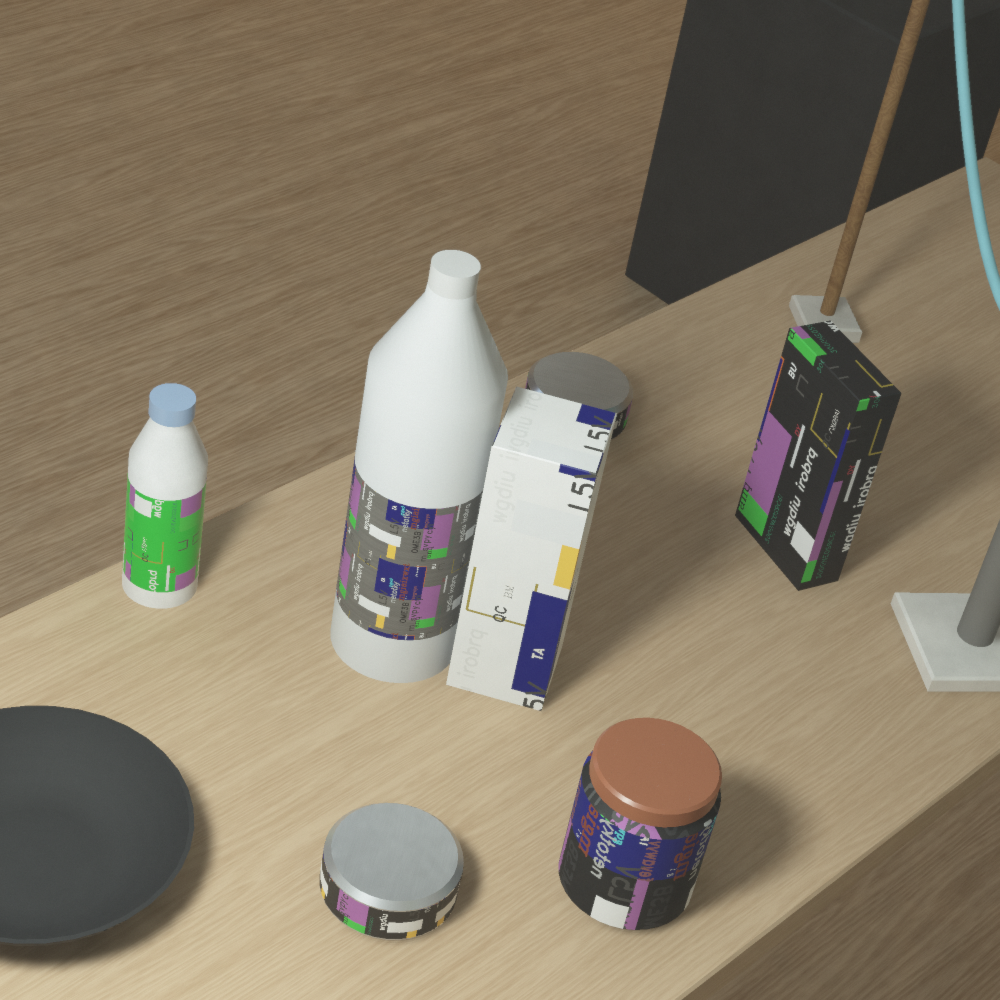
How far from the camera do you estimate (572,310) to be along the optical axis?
3122 mm

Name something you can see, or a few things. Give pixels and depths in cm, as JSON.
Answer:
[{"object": "can", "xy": [391, 871], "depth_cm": 127.8}]

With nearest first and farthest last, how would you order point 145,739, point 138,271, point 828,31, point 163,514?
point 145,739 → point 163,514 → point 828,31 → point 138,271

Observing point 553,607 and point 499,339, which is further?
point 499,339

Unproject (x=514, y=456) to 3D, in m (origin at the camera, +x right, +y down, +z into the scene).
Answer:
(0.009, -0.027, 1.328)

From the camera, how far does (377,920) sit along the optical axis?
126.7 centimetres

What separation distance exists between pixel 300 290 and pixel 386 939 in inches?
73.86

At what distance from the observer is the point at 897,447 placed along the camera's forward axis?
1.75 m

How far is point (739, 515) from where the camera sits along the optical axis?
1.64 metres

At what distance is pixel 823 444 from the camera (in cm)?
152.7

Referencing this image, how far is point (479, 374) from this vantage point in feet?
4.30

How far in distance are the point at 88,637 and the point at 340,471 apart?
0.26m

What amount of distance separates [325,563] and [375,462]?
204 millimetres

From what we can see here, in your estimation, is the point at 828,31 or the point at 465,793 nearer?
the point at 465,793

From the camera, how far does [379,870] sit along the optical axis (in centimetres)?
127.8

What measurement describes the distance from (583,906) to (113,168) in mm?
2150

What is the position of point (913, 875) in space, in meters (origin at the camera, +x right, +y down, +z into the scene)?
(0.456, 0.414, 2.365)

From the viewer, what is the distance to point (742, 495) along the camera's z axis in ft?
5.36
